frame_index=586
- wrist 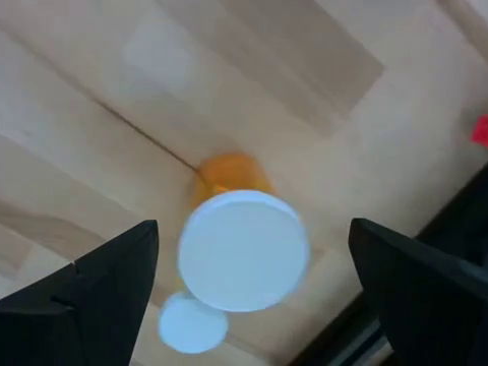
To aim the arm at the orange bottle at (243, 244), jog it 0.007 metres to the left and 0.001 metres down.
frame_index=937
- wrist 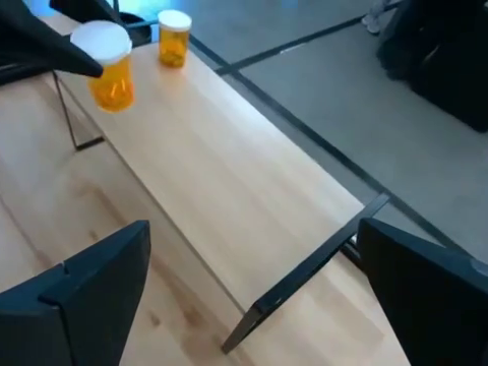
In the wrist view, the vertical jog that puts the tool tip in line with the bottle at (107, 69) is 0.046 metres up.
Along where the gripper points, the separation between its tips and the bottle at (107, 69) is 0.176 metres.
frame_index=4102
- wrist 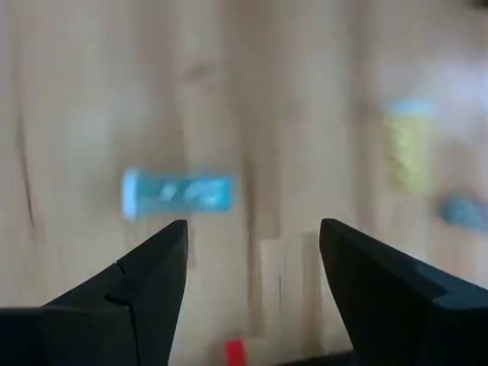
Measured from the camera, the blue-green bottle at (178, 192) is 0.208 metres away.
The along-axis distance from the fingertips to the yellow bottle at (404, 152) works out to 0.134 metres.
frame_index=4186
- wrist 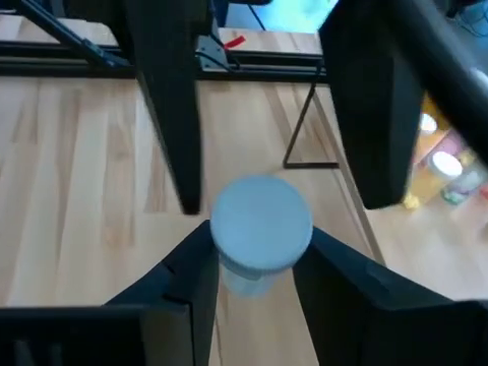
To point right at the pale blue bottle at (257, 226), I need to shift 0.004 metres to the left and 0.015 metres up.
